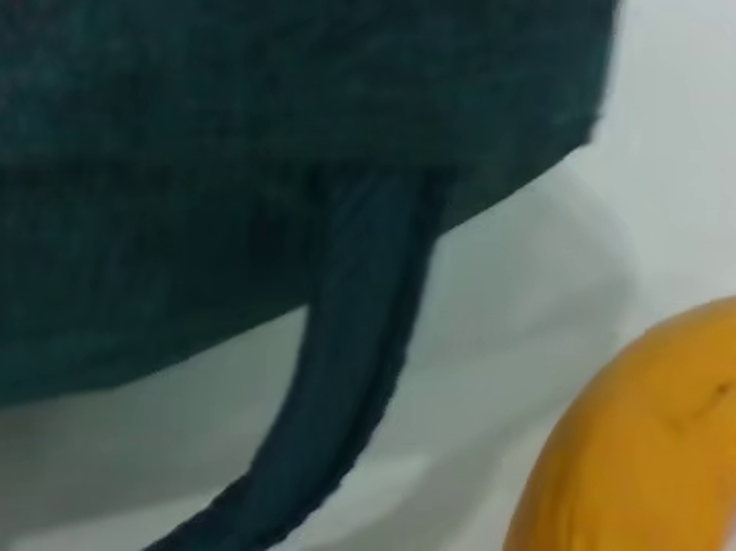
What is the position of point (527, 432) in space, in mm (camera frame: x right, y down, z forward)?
(37, 37, 287)

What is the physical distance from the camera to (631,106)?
350mm

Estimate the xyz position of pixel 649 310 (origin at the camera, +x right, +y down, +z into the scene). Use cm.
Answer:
(7.0, 0.9, 31.1)

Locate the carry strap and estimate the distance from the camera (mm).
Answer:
[281, 484], 181 mm

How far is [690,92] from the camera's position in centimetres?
35.5

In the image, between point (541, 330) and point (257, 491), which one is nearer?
point (257, 491)

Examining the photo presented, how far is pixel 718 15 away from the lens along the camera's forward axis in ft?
1.23

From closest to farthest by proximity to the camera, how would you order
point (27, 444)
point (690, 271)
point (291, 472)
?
point (291, 472), point (27, 444), point (690, 271)

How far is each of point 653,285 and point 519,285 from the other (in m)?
0.03

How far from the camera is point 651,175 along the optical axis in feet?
1.10

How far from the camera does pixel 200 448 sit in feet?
0.91

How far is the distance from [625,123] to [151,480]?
0.545 ft

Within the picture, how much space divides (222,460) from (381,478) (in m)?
0.04

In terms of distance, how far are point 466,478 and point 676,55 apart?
15.3 centimetres

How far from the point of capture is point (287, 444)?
17.7cm

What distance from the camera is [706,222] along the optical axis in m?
0.33

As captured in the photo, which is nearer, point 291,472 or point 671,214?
point 291,472

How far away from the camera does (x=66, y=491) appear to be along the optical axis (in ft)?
0.88
